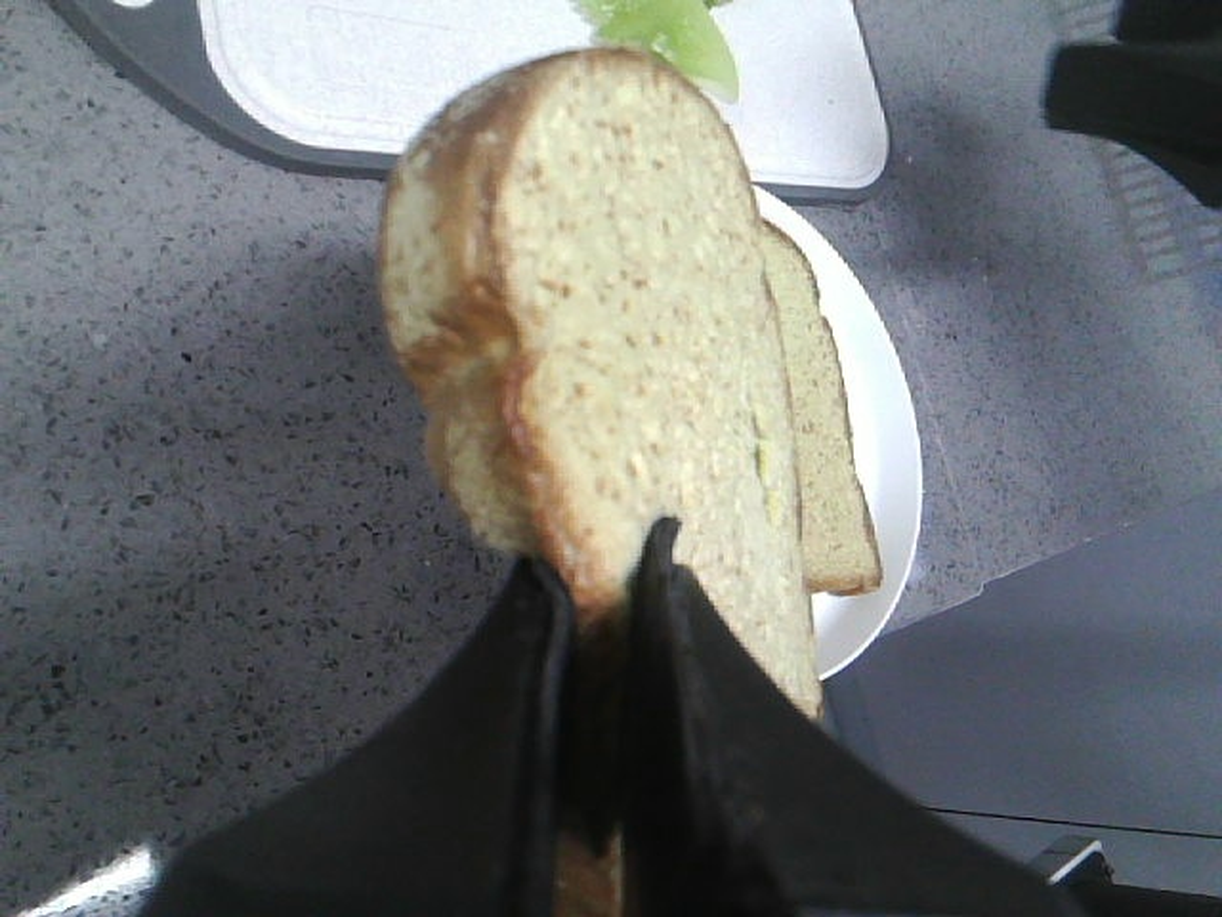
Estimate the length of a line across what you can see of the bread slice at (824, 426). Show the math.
True size ≈ 12.9 cm
Edge pixels: (803, 252), (845, 593)
Size in pixels = sqrt((845 - 803)^2 + (593 - 252)^2) = 344 px
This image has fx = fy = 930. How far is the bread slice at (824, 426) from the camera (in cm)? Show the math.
Distance = focal length * true size / size in pixels = 930 * 12.9 / 344 = 34.9 cm
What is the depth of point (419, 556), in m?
0.263
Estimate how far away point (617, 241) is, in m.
0.127
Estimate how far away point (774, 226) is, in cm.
35.5
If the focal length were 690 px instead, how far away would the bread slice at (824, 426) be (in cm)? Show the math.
Distance = focal length * true size / size in pixels = 690 * 12.9 / 344 = 25.9 cm
